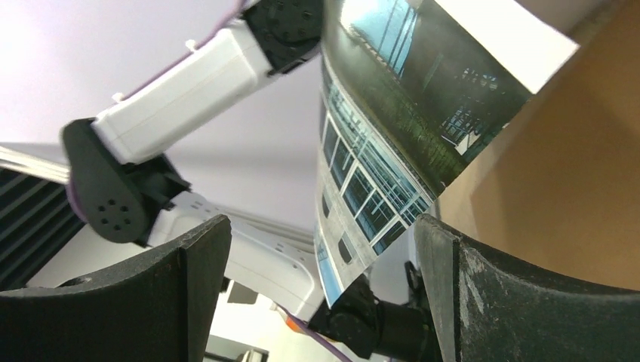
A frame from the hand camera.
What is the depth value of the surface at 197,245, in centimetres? 10.8 centimetres
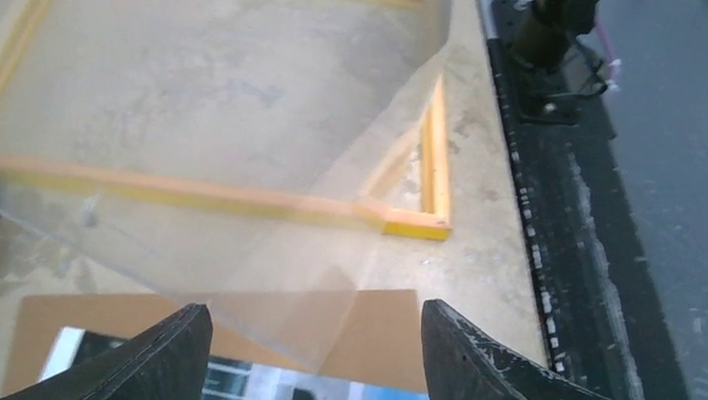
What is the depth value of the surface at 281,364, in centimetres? 38.5 centimetres
